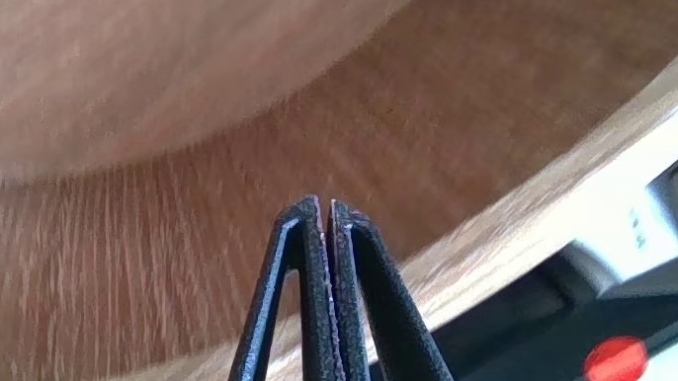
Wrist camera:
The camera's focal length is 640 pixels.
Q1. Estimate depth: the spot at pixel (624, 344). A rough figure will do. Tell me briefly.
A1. Somewhere near 23 cm.

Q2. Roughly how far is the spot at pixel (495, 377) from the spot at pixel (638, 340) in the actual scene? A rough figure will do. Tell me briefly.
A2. Roughly 5 cm in a straight line.

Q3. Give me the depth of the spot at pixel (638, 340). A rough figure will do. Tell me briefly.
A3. That's 23 cm.

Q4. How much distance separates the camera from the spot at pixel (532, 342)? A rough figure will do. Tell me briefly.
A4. It's about 26 cm away.

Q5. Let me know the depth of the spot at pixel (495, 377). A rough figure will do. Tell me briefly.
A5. Somewhere near 25 cm.

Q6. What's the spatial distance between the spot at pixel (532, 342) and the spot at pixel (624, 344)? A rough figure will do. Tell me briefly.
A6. Close to 3 cm.

